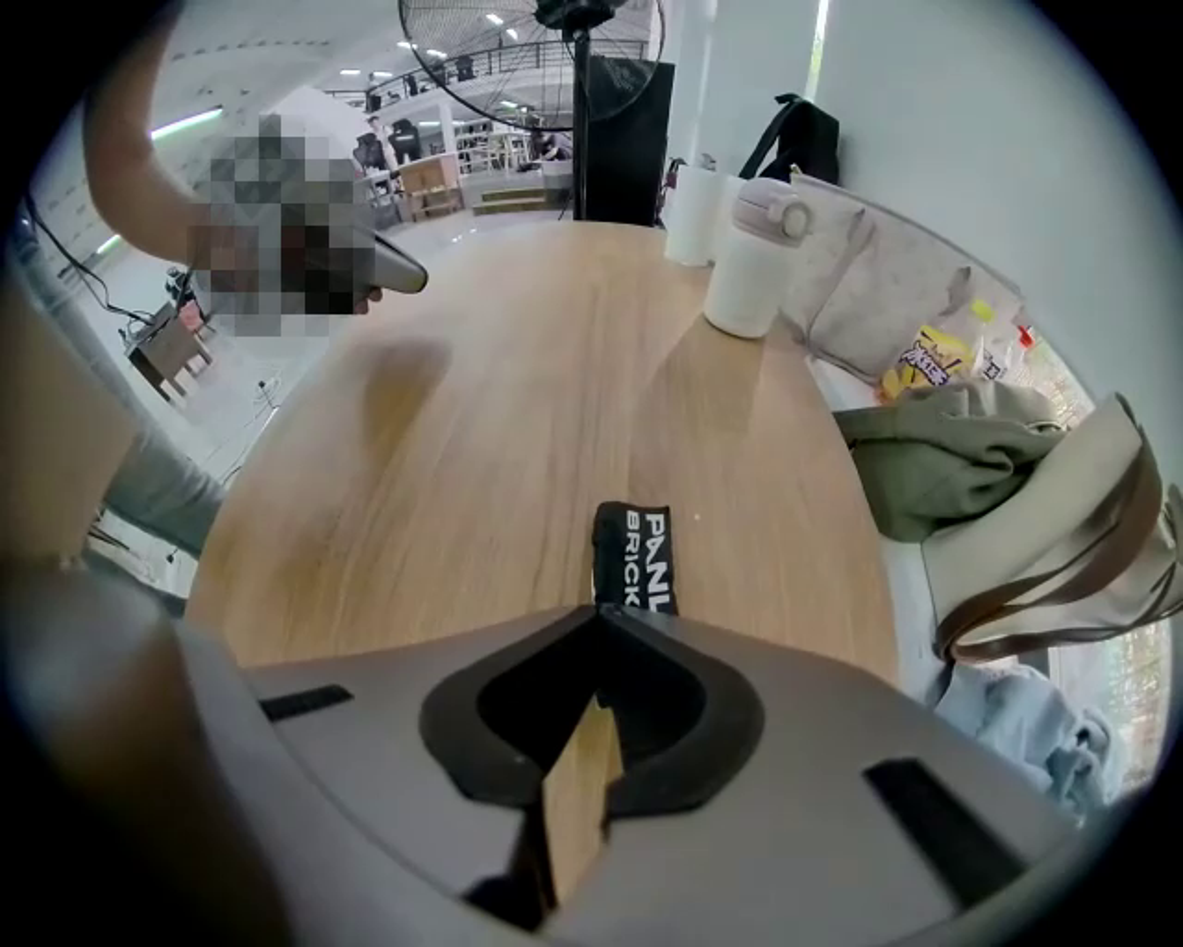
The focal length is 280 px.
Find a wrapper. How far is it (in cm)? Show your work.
Location: (634, 550)
Opposite edges: (594, 558), (671, 558)
Span in pixels = 671 - 594 = 77 px
Real span: about 3.7 cm
Distance = focal length * real span / span in pixels = 280 * 3.7 / 77 = 13.5 cm
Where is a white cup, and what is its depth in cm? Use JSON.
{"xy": [753, 278], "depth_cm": 18.6}
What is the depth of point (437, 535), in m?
0.132
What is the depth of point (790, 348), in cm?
23.5
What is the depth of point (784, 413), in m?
0.185
